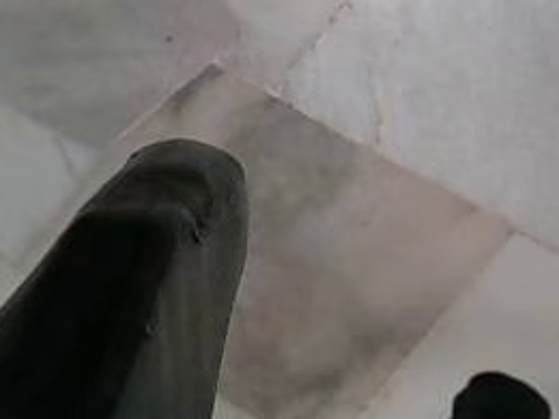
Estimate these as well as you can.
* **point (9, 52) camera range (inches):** 34
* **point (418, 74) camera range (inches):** 28
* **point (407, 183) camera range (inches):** 29
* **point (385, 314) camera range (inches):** 31
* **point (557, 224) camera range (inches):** 27
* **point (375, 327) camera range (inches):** 31
